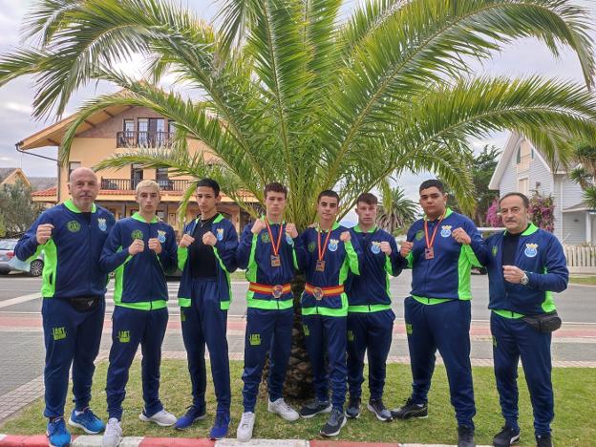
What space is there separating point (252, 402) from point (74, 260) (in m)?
2.03

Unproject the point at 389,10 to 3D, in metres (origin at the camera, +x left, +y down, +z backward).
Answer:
(-0.93, -2.19, -4.54)

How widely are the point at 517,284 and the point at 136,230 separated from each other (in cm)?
335

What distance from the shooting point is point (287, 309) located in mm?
4078

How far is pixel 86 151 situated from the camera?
27.0 m

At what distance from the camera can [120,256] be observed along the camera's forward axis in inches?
151

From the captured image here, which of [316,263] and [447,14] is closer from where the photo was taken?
[447,14]

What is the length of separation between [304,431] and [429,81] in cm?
335

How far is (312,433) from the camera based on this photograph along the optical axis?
13.0 feet

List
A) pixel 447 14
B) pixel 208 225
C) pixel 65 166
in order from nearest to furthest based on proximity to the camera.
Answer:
pixel 447 14
pixel 208 225
pixel 65 166

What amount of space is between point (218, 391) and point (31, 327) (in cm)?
643

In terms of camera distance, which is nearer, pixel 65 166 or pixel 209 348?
pixel 209 348

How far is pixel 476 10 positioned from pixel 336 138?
1.55 meters

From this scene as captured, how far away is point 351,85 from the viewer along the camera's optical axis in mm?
3910

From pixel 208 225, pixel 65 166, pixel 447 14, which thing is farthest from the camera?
pixel 65 166

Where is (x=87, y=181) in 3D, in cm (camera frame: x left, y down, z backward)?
(191, -38, -401)

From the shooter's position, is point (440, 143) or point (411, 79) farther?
point (440, 143)

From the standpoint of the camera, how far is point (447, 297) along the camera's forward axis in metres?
3.90

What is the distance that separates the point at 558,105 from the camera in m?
4.23

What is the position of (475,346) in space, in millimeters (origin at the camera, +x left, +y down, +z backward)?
(-2939, 2036, -7355)

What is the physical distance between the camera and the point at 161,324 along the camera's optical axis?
4094 mm

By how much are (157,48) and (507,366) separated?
160 inches

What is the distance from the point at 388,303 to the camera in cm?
432
